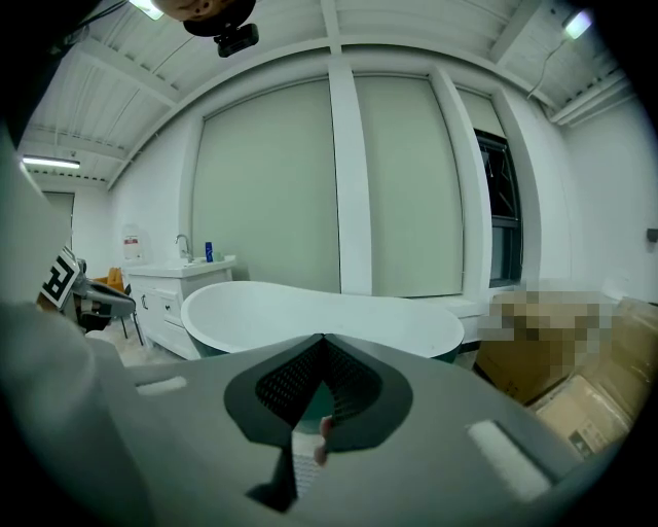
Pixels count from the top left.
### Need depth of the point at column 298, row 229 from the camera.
~1.164 meters

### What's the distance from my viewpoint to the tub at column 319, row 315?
~1.002 meters

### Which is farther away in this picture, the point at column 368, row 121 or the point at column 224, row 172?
The point at column 224, row 172

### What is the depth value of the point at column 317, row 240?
~1.154 meters

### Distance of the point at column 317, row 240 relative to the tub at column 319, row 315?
~0.541 meters

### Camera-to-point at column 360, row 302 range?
~0.986 meters

